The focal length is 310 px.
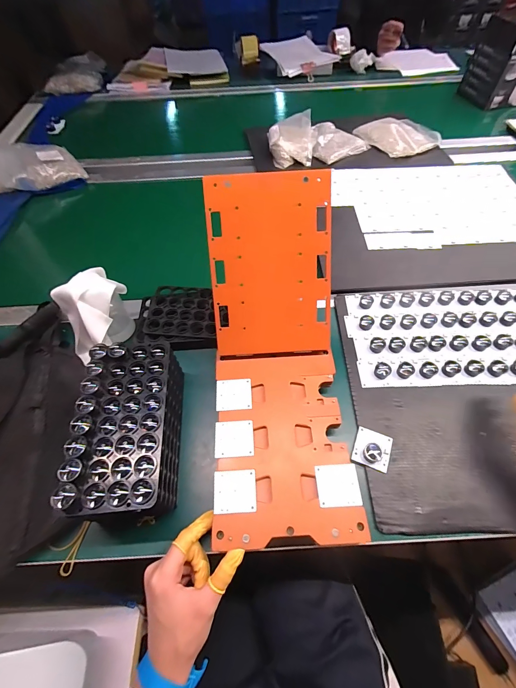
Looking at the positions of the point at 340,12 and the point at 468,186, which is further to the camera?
the point at 340,12

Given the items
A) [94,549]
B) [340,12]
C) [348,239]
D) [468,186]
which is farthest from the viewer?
[340,12]

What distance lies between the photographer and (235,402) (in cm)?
40.9

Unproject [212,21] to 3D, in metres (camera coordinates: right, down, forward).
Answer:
(-0.265, -1.884, 1.782)

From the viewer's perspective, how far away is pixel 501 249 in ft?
1.874

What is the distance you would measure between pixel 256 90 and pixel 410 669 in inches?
63.54

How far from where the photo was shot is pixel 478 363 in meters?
0.439

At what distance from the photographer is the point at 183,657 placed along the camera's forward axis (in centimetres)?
29.2

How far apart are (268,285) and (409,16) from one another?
5.382ft

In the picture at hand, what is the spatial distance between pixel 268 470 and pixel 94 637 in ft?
1.344

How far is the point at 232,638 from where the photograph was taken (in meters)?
0.421

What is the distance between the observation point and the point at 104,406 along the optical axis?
35.3cm

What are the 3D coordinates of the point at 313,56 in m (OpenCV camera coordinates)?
(0.196, -1.016, 1.080)

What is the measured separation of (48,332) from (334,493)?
0.480m

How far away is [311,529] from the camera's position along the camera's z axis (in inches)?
13.03

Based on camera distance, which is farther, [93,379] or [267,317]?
[267,317]

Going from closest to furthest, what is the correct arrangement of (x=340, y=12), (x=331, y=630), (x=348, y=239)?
(x=331, y=630)
(x=348, y=239)
(x=340, y=12)

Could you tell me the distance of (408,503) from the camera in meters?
0.366

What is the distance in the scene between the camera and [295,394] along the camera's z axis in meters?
0.415

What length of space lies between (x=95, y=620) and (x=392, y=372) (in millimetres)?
615

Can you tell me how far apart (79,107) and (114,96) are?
12.9cm

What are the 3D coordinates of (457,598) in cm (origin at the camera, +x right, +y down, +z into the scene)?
(46.1, 58.9, 70.6)

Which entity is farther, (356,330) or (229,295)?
(356,330)
